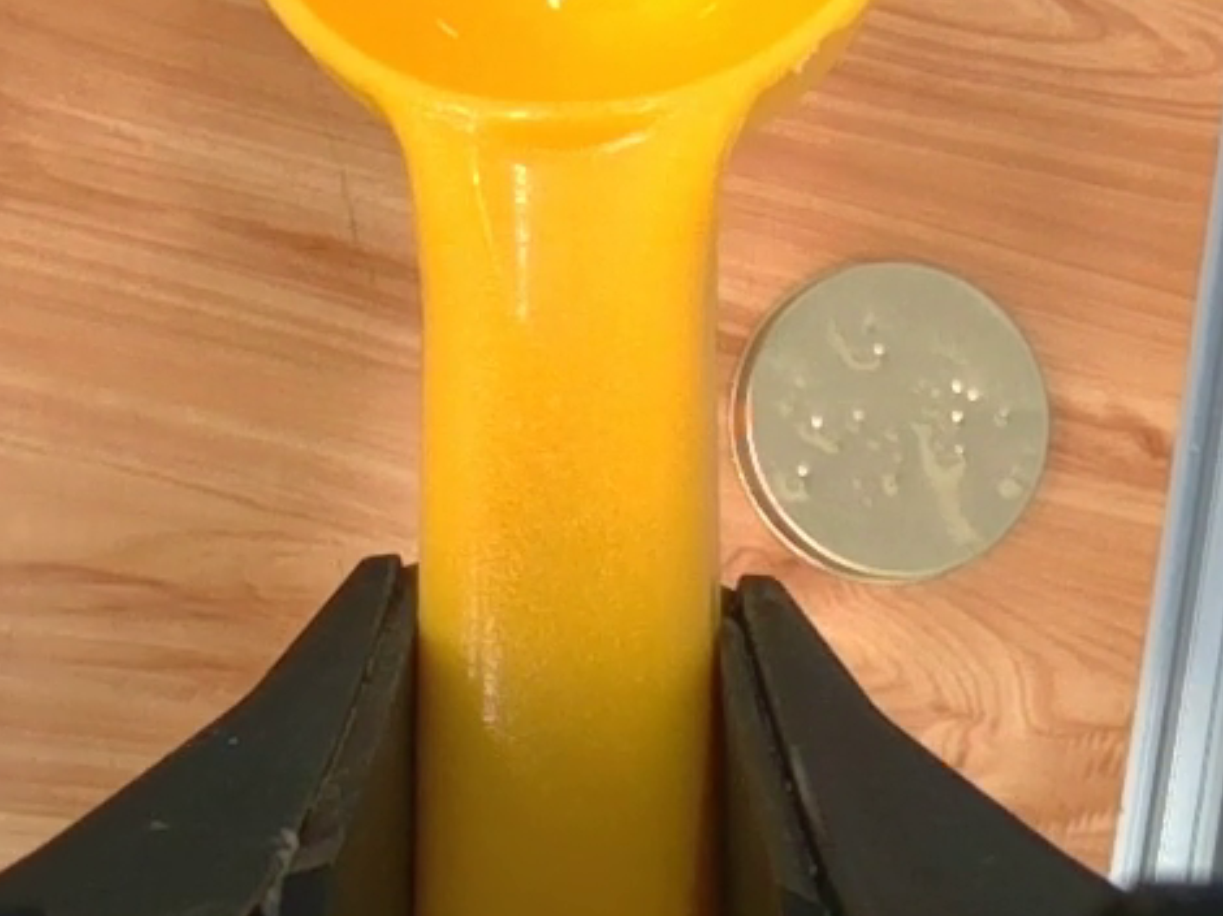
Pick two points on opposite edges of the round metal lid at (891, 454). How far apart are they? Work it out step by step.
Physical size ≈ 8.3 cm
Endpoints: (891, 264), (891, 579)
Size in the image = 579 - 264 = 315 px
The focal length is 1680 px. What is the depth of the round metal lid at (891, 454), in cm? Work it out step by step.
Depth = focal length * physical size / size in the image = 1680 * 8.3 / 315 = 44.3 cm
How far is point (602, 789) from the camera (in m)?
0.115
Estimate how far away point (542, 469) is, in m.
0.118
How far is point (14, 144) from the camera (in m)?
0.420
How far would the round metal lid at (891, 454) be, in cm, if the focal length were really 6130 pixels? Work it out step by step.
Depth = focal length * physical size / size in the image = 6130 * 8.3 / 315 = 161.5 cm
